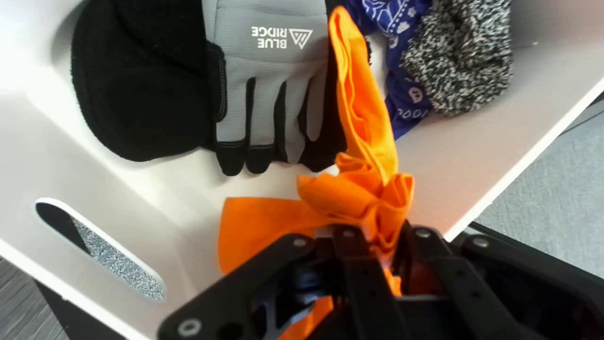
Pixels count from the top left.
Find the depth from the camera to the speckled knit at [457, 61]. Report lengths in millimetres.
about 290 mm
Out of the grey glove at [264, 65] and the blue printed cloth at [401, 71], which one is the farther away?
the blue printed cloth
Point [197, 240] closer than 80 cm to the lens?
yes
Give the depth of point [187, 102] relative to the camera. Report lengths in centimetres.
about 28.5 cm
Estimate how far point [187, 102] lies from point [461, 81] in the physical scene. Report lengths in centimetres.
about 23.0 cm
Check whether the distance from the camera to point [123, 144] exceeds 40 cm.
no
